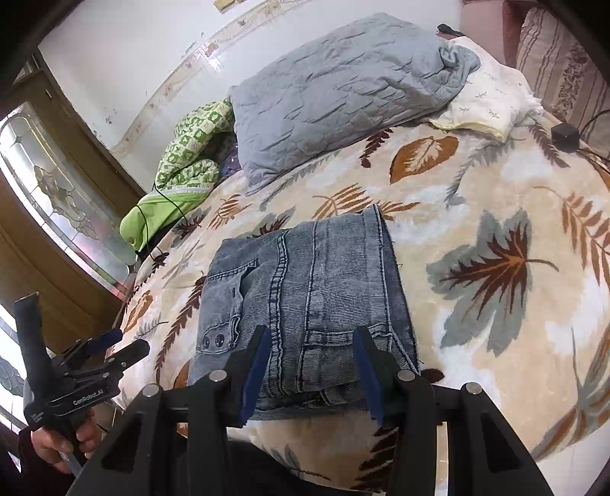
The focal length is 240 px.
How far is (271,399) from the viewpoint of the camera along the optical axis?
16.5 cm

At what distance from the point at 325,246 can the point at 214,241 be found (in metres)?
0.36

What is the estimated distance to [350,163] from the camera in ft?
1.43

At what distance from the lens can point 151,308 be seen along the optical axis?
0.47 m

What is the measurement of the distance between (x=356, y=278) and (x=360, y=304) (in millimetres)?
27

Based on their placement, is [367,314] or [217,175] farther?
[217,175]

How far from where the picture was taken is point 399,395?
0.07 meters

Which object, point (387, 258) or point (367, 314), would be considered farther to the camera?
point (387, 258)

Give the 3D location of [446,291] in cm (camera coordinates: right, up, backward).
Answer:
(12.7, -2.3, -18.8)

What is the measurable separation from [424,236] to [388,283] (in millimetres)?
84

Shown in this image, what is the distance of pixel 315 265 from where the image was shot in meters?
0.23

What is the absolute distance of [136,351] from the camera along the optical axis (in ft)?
0.57

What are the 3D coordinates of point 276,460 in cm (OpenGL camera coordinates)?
(-3.3, -19.3, -17.2)

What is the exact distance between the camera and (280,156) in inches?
20.47

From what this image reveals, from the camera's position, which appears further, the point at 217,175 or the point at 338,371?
the point at 217,175

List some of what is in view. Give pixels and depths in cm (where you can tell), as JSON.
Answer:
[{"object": "jeans", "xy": [317, 275], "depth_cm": 21.9}, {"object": "black adapter", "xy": [565, 134]}]

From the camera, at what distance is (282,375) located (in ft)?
0.54

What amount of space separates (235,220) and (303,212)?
0.21 m
